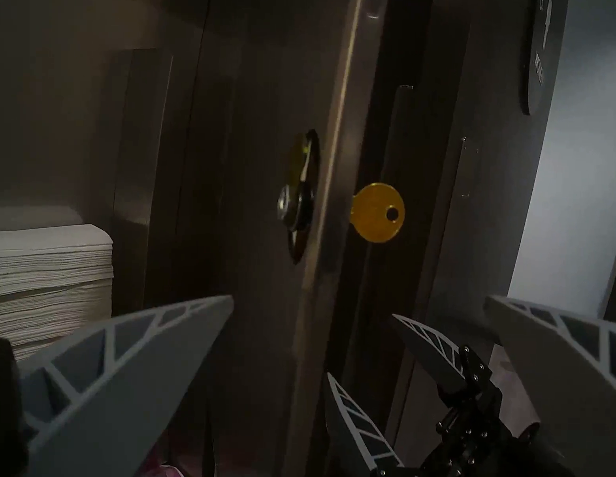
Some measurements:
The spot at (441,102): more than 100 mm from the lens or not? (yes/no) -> Yes
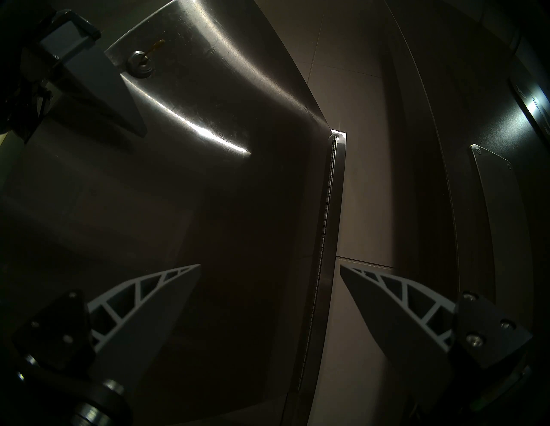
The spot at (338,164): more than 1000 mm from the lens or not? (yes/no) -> No
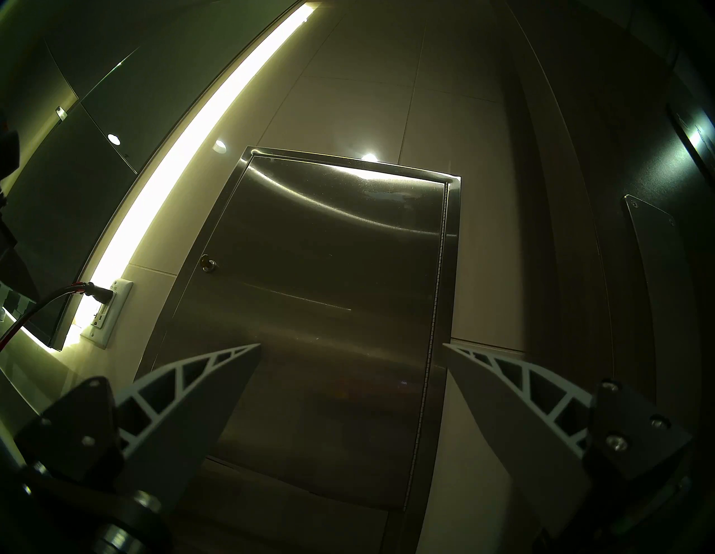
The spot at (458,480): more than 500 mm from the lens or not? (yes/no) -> No
